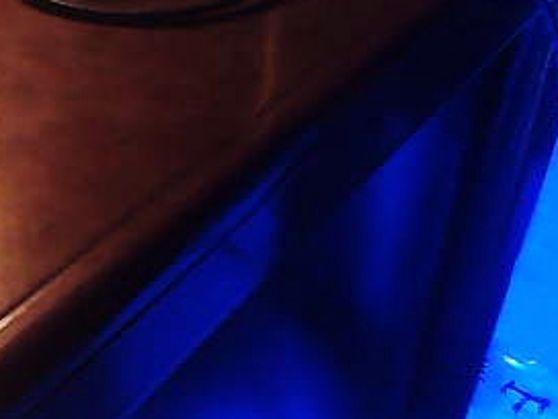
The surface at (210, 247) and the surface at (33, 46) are 12.5cm apart.
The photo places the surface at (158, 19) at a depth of 38.3cm.
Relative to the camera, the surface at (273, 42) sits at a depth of 37.5cm.
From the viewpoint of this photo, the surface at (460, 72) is 43.8cm away.
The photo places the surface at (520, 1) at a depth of 46.8cm.
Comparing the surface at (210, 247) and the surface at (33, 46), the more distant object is the surface at (33, 46).
